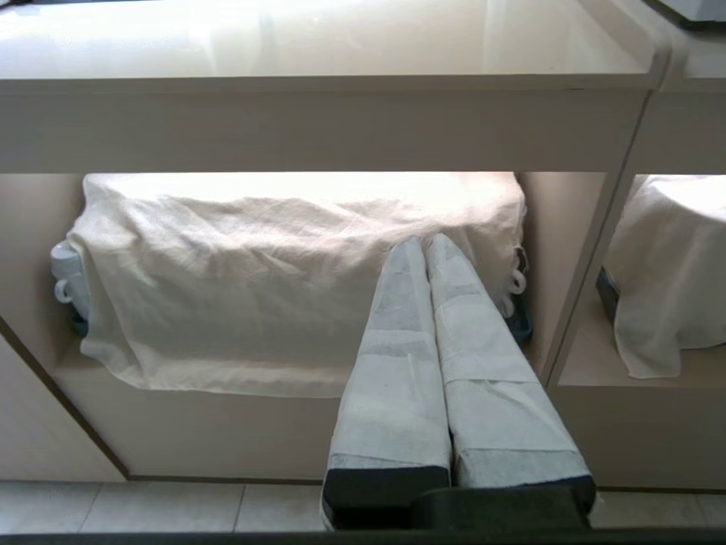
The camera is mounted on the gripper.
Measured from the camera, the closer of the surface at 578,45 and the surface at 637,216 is the surface at 578,45.
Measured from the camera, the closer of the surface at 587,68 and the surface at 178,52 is the surface at 587,68.
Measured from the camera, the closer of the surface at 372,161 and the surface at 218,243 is the surface at 372,161.
